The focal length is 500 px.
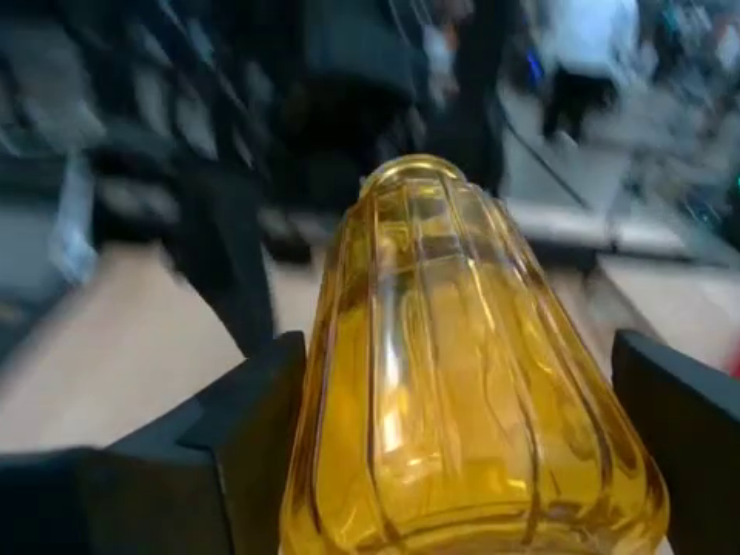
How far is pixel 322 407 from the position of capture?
8.1 centimetres

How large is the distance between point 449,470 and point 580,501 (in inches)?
0.72

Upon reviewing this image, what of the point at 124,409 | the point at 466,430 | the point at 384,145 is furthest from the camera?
the point at 124,409

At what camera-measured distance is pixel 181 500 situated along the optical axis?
0.189 ft

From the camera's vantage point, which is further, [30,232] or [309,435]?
[30,232]

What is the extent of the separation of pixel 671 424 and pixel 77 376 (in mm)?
376

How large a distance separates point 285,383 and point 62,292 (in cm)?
41.9

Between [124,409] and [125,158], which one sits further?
[124,409]

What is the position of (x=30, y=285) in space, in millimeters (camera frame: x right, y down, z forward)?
(-275, 7, 428)

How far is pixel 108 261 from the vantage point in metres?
0.48

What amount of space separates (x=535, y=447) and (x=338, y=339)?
3.8 cm

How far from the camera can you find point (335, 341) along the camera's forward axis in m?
0.09

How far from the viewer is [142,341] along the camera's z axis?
0.40 meters

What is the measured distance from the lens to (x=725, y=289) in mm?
523

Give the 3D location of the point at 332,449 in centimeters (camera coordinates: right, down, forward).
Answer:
(-0.5, 2.5, 7.4)

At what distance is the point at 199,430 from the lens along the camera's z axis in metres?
0.07

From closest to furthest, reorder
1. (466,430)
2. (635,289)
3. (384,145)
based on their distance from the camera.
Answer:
1. (466,430)
2. (384,145)
3. (635,289)

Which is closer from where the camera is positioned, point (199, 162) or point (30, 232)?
point (199, 162)

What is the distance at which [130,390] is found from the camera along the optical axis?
0.35 m

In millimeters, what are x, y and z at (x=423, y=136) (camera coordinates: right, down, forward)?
(25, -64, 228)

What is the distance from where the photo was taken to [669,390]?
0.261 feet

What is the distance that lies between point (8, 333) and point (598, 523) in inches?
16.81

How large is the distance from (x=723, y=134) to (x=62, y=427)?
3.42 metres
